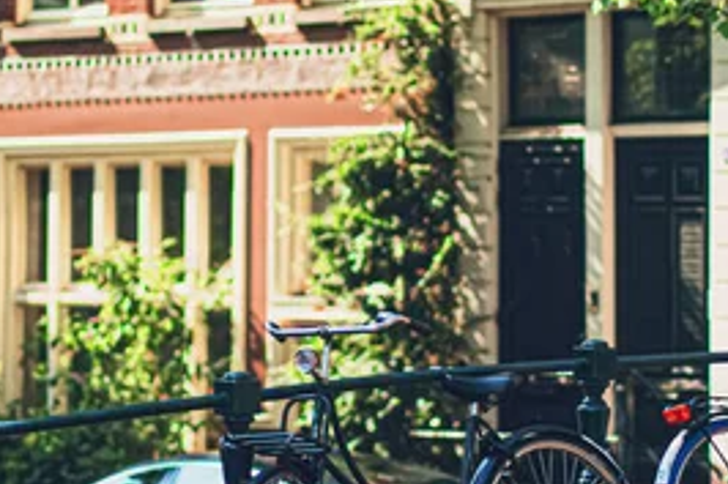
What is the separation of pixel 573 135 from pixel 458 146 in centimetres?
99

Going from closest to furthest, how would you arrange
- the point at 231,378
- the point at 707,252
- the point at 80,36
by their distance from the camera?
the point at 231,378 → the point at 707,252 → the point at 80,36

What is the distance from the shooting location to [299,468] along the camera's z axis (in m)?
9.06

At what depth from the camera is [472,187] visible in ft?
69.6

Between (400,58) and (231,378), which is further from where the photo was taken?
(400,58)

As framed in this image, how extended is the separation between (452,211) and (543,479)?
11.5 m

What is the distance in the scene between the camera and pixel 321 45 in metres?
22.2

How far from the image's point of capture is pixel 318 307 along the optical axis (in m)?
22.0

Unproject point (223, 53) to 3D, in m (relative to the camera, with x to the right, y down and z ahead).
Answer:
(-1.22, -1.63, 22.85)

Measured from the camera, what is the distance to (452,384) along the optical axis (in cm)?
974

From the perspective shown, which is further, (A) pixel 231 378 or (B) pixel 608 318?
(B) pixel 608 318

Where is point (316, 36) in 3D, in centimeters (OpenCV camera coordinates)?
(-40, -173, 2227)

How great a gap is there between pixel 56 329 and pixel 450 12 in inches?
200

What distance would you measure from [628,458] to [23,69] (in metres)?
10.8

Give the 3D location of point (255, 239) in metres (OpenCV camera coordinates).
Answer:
(-0.93, -0.02, 22.70)

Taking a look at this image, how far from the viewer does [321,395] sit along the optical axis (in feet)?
30.2

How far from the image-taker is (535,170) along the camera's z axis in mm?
21121

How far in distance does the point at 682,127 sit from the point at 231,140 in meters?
4.39

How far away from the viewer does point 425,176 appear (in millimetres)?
21050

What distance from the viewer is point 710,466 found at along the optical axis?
407 inches

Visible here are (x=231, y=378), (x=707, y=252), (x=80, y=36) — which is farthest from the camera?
(x=80, y=36)

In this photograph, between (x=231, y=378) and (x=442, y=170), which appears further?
(x=442, y=170)

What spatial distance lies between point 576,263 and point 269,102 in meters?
3.24
